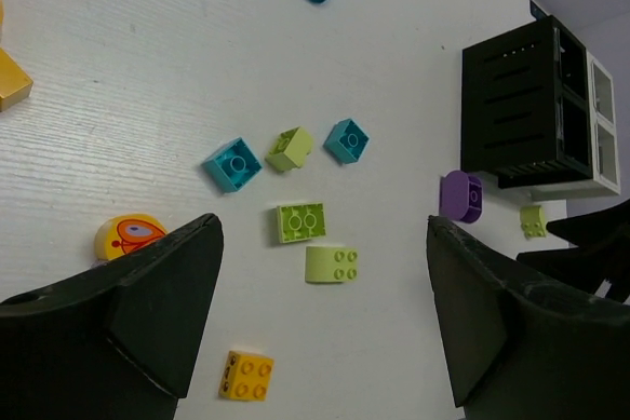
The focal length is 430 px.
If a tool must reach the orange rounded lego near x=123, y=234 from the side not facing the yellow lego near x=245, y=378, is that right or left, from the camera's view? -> Left.
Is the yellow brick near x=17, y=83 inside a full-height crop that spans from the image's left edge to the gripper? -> Yes.
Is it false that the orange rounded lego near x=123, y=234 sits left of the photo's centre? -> No.
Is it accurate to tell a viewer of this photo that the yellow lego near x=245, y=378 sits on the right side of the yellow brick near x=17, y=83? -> Yes.
